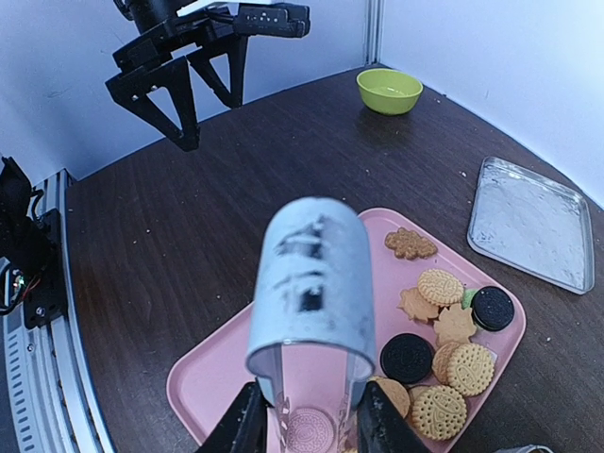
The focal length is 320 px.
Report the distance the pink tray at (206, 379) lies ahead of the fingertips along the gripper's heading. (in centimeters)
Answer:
11.4
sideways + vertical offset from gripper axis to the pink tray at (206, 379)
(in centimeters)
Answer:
9.2 to the left, 14.3 down
